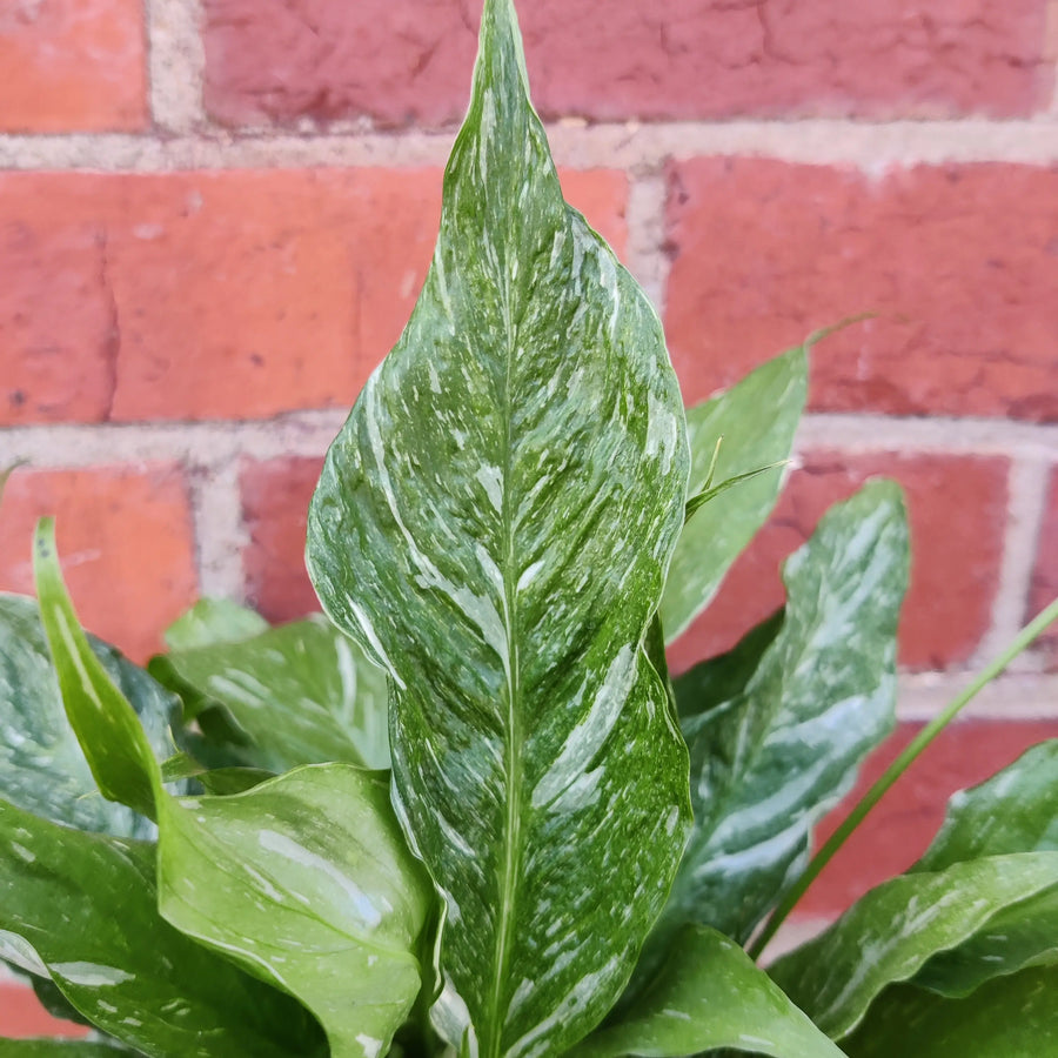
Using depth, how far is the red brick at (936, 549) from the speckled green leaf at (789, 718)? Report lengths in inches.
5.0
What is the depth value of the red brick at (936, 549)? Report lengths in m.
0.415
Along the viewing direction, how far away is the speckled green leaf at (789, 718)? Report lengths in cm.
31.0
